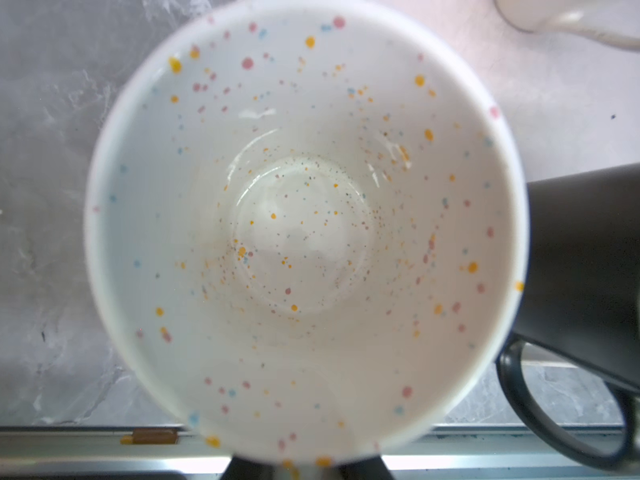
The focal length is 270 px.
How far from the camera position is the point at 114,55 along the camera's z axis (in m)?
0.14

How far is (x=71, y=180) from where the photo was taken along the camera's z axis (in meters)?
0.14

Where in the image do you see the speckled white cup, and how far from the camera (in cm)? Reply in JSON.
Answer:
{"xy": [306, 217], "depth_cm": 14.1}

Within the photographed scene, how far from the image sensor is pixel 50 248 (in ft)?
0.47

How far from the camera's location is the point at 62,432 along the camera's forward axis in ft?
0.51

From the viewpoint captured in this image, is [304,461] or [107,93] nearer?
[304,461]

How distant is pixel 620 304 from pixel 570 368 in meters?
0.16

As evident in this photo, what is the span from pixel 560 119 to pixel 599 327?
15.3 centimetres

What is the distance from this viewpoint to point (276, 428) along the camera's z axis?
0.192 ft

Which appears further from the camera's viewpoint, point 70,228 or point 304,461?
point 70,228

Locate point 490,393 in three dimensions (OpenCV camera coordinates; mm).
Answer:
(117, 99, 194)

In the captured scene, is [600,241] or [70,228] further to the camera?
[70,228]

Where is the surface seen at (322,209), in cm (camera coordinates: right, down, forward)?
(0.1, -1.5, 14.1)

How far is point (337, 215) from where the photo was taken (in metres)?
0.14

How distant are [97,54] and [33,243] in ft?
0.35

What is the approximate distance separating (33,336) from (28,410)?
0.133 feet

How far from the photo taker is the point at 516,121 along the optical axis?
0.18 m

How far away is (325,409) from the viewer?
6.5cm
